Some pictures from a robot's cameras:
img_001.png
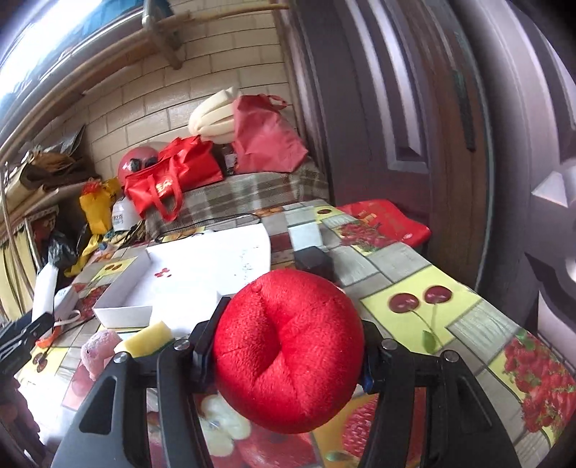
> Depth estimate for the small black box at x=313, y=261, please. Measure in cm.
30.3 cm.
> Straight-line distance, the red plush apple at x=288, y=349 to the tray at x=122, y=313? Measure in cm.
29.9 cm.
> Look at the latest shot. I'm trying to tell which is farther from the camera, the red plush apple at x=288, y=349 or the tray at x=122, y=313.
The tray.
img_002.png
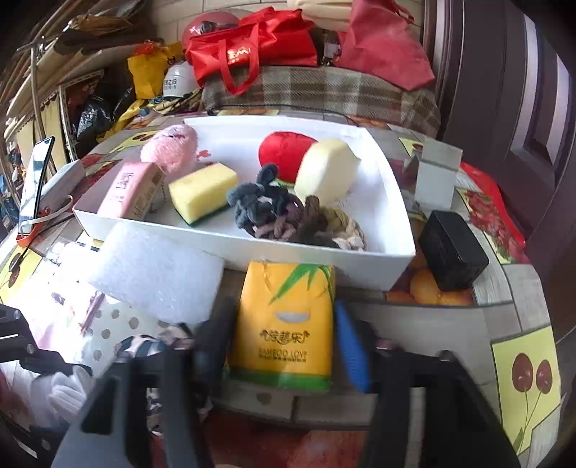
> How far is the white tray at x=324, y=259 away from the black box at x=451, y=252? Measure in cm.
10.4 cm.
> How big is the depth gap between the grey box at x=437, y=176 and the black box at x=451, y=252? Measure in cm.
7.3 cm.
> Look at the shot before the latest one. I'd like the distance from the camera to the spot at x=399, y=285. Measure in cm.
25.7 cm.
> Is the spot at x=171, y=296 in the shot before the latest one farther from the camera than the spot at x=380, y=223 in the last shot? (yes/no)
Yes.
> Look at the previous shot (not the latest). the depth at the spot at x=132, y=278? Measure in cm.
38.5 cm.
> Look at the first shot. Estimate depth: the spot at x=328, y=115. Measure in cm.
70.3 cm.
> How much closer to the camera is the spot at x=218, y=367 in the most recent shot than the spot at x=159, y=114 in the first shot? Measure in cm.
80.8 cm.
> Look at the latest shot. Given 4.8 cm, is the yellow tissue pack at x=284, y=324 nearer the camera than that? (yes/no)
No.
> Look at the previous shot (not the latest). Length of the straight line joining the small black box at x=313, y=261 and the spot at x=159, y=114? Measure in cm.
114.3 cm.
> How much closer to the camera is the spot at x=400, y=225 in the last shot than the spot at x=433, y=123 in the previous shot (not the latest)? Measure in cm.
26.6 cm.
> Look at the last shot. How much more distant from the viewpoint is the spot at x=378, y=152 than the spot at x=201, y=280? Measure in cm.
9.3 cm.
